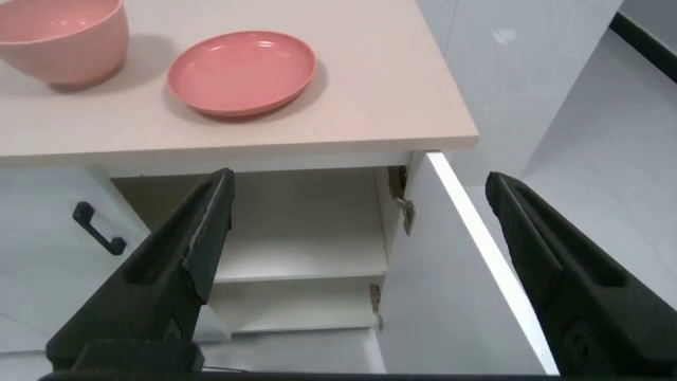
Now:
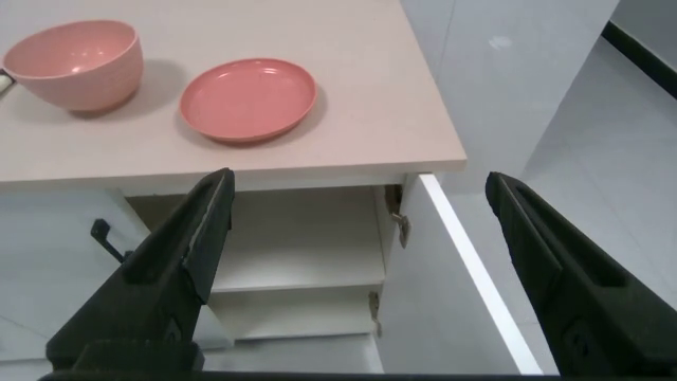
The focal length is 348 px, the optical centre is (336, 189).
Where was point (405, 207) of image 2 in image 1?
[410, 191]
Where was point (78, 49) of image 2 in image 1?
[59, 18]
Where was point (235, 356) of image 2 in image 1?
[231, 349]
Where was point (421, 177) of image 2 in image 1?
[428, 155]
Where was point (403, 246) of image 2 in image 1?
[408, 233]
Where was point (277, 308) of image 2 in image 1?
[275, 300]
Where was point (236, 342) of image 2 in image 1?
[233, 335]
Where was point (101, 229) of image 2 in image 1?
[84, 212]
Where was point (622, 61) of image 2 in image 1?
[630, 52]
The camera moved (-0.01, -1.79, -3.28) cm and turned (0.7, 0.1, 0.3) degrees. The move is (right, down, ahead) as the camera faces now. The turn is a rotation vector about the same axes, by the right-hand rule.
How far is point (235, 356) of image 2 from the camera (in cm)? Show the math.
Match in image 1: (231, 349)
Lens distortion: small
Without the rotation = (231, 349) rotated by (-0.7, -0.1, -0.3) degrees = (231, 355)
Shift in x = 231 − 235 = -4 px, too small to triangulate
Estimated depth ≈ 97.3 cm
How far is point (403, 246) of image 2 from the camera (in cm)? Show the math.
Match in image 1: (408, 233)
Lens distortion: small
Without the rotation = (408, 233) rotated by (-0.7, -0.1, -0.3) degrees = (408, 237)
Shift in y = 237 − 246 = -9 px, too small to triangulate
Estimated depth ≈ 52.6 cm
